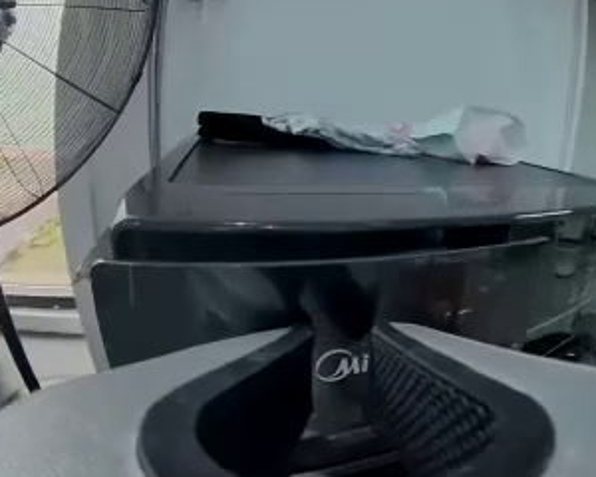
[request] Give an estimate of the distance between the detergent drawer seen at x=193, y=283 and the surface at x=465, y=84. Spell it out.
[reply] Forty-nine inches
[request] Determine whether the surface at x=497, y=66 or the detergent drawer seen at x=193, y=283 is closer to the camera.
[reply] The detergent drawer seen at x=193, y=283
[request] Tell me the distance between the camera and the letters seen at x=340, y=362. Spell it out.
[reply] Five inches
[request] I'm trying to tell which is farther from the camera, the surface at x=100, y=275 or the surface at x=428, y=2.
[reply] The surface at x=428, y=2
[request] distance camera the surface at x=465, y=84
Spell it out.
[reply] Thirty-eight inches
